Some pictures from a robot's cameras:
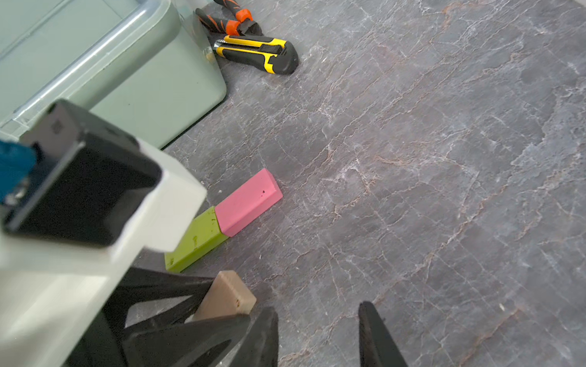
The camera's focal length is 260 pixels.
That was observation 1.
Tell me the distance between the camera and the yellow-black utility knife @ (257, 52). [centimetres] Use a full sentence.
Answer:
The scene depth at the yellow-black utility knife @ (257, 52) is 31.9 centimeters.
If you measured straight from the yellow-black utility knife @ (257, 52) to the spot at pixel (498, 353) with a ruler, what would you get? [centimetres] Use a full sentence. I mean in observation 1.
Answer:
distance from the yellow-black utility knife @ (257, 52) to the spot at pixel (498, 353) is roughly 33.6 centimeters
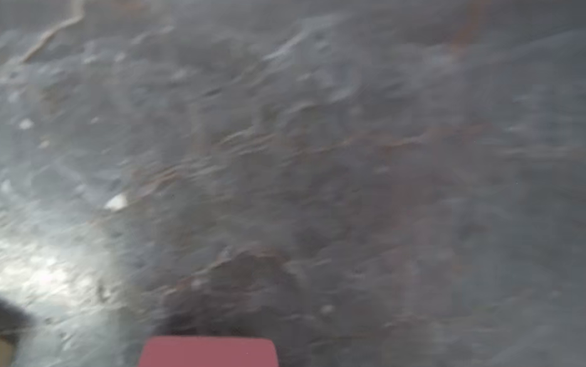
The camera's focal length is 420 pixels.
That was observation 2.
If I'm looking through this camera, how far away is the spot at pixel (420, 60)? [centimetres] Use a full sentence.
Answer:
Measured from the camera, the spot at pixel (420, 60) is 9.4 centimeters away.
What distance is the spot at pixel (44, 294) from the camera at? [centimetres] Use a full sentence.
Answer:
Along the camera's viewing axis, the spot at pixel (44, 294) is 9.0 centimeters out.
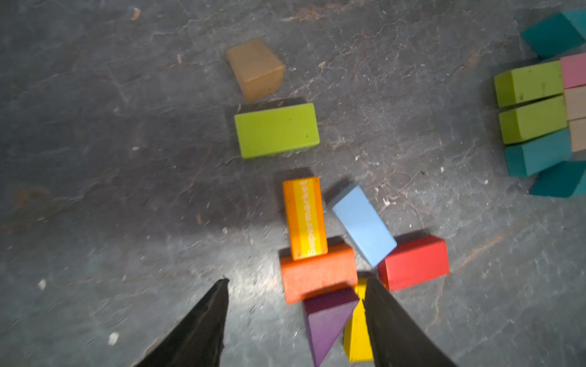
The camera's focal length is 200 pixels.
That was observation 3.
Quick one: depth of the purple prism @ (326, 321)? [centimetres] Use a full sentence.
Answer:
The distance from the camera to the purple prism @ (326, 321) is 15.0 centimeters.
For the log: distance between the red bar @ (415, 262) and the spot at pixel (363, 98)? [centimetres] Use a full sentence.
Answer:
The real-world distance between the red bar @ (415, 262) and the spot at pixel (363, 98) is approximately 14.1 centimeters.
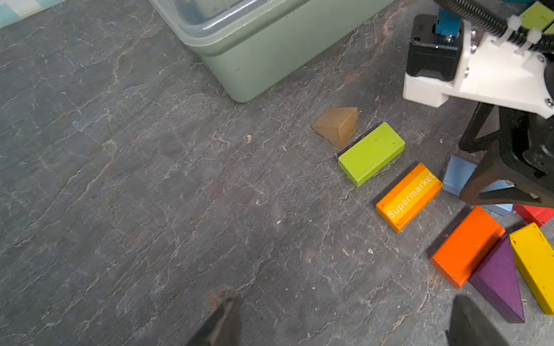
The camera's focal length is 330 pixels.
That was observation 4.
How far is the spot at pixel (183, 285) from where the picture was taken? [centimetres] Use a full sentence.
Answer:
The spot at pixel (183, 285) is at a depth of 31.3 centimeters.
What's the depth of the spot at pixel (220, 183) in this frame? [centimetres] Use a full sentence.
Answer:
The distance between the lens and the spot at pixel (220, 183) is 34.2 centimeters.
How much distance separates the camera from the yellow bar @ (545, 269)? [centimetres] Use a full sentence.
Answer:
The distance from the camera to the yellow bar @ (545, 269) is 23.1 centimeters.
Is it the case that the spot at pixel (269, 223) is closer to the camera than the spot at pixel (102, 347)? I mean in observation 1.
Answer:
no
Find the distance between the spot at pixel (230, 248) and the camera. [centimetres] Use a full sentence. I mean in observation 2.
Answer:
The estimated depth of the spot at pixel (230, 248) from the camera is 9.6 centimeters.
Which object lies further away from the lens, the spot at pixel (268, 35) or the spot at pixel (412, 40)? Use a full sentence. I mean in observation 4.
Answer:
Checking the spot at pixel (268, 35) against the spot at pixel (412, 40), the farther from the camera turns out to be the spot at pixel (268, 35).
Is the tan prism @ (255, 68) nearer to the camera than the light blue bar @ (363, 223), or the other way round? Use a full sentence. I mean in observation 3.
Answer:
For the light blue bar @ (363, 223) versus the tan prism @ (255, 68), closer to the camera is the tan prism.
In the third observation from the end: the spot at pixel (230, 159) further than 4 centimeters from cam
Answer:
yes
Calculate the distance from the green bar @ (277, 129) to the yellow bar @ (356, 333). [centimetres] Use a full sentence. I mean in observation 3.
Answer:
The real-world distance between the green bar @ (277, 129) and the yellow bar @ (356, 333) is approximately 16.8 centimeters.
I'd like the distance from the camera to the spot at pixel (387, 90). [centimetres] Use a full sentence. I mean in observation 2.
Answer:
The scene depth at the spot at pixel (387, 90) is 9.4 centimeters.
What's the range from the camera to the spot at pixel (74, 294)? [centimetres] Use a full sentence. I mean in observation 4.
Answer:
In camera coordinates, the spot at pixel (74, 294) has a depth of 33.4 centimeters.
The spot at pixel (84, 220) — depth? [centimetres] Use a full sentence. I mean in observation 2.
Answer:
The z-distance from the camera to the spot at pixel (84, 220) is 8.8 centimeters.
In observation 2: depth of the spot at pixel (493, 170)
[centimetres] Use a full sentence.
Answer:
Along the camera's viewing axis, the spot at pixel (493, 170) is 10.2 centimeters out.
